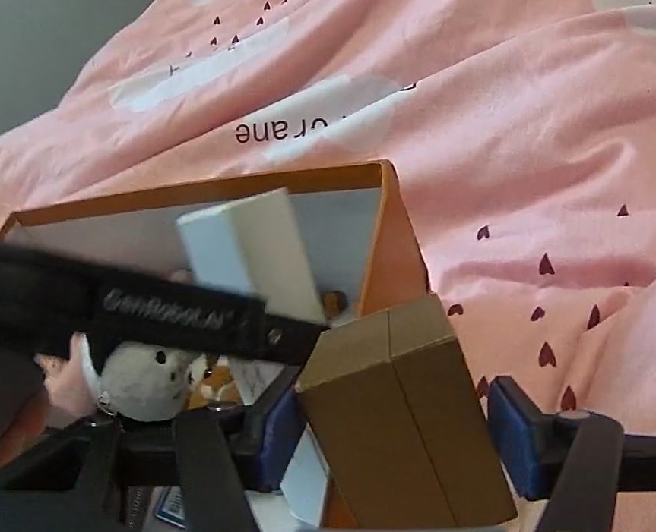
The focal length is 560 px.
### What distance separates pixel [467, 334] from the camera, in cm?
roughly 31.7 cm

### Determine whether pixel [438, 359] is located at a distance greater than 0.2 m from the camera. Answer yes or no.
no

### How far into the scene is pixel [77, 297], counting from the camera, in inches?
roughly 5.3 in

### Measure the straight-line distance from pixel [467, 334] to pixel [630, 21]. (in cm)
roughly 31.9 cm

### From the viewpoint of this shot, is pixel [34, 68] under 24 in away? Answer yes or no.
no

